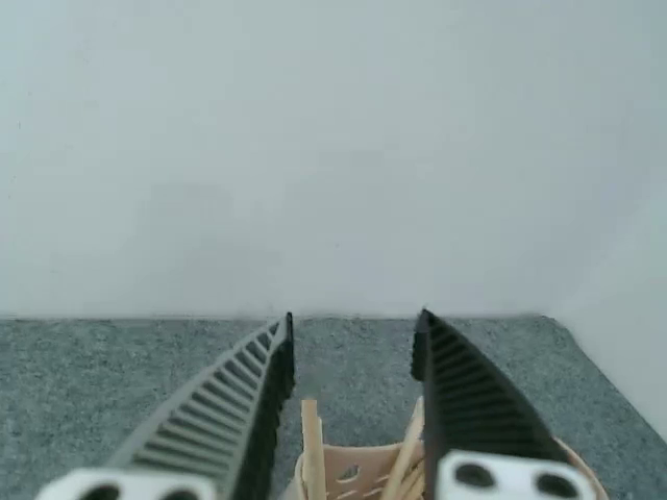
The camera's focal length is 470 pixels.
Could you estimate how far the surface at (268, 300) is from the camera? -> about 494 millimetres
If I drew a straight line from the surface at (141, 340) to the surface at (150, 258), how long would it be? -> about 77 millimetres
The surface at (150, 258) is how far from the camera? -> about 412 millimetres
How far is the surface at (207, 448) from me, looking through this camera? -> about 82 millimetres
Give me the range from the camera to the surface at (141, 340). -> about 429 millimetres
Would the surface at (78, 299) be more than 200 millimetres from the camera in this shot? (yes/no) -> yes
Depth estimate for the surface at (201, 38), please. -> about 316 millimetres
